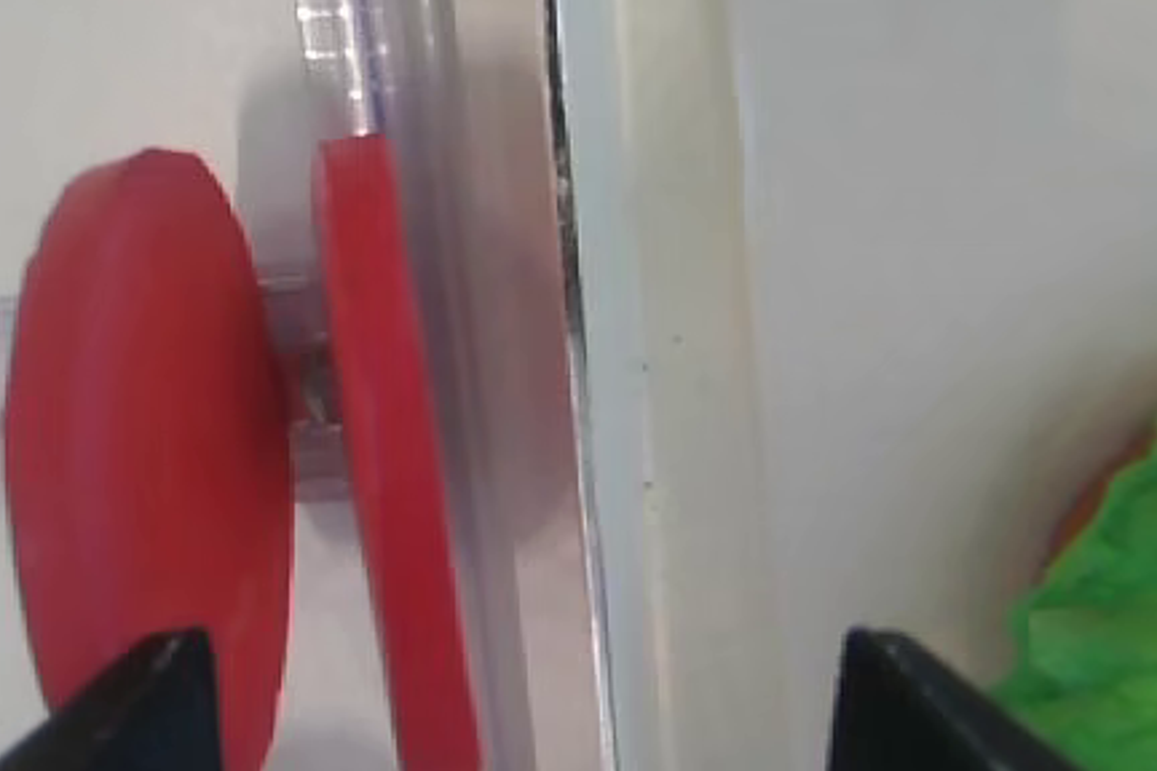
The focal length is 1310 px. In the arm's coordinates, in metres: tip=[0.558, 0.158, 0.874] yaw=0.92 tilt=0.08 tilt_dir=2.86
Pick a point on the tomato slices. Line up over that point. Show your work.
Tomato slices: at (153, 523)
Where the gripper would land: (534, 391)
Offset right in the image: about -0.039 m
Offset up in the image: about 0.008 m (measured parallel to the ground, though from here the point appears below the landing spot)
Image right, in the arm's axes = (cos(yaw), sin(yaw)) = (cos(0.92), sin(0.92)) = (0.606, 0.796)
Image up, in the arm's axes = (-sin(yaw), cos(yaw)) = (-0.796, 0.606)
Move = offset right * image right + offset up * image up = -0.039 * (0.606, 0.796) + 0.008 * (-0.796, 0.606) = (-0.030, -0.026) m
Target = tip + move = (0.558, 0.158) + (-0.030, -0.026) = (0.528, 0.132) m
Length of the move = sqrt((-0.030)^2 + (-0.026)^2) = 0.040 m
Lined up before moving (within 0.02 m)? 0.040 >= 0.02, so no
